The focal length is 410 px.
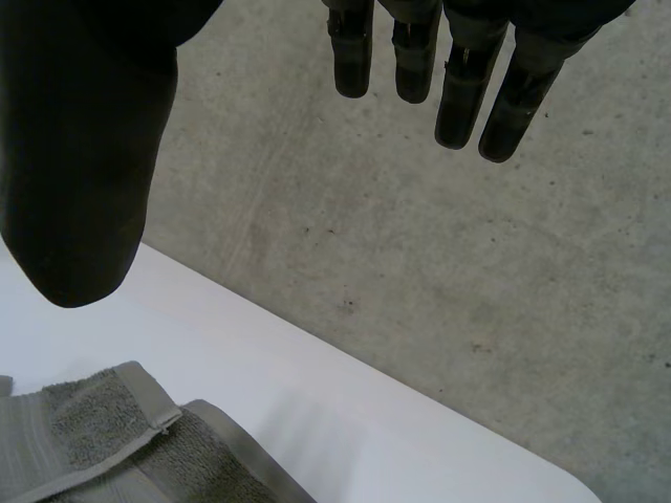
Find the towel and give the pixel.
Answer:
(105, 429)

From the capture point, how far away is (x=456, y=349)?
63.1 centimetres

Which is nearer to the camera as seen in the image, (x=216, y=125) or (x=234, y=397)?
(x=234, y=397)

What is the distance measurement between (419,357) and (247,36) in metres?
0.569

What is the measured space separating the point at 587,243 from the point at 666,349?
18.1 cm

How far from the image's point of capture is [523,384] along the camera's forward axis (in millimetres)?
615

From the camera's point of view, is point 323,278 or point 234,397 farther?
point 323,278

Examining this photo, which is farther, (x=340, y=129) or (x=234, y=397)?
(x=340, y=129)

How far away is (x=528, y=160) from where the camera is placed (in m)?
0.573

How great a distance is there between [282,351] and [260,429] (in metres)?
0.150

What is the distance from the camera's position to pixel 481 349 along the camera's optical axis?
24.51 inches

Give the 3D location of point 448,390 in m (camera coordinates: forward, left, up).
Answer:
(0.642, -0.182, -0.222)

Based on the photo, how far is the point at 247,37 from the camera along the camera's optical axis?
639mm

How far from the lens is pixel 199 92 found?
0.670 metres

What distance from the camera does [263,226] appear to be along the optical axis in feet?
2.216

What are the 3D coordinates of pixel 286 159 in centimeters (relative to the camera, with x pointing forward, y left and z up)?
(65.1, 7.1, 13.9)

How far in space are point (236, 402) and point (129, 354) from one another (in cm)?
13.6

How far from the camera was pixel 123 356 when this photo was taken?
1.538 feet
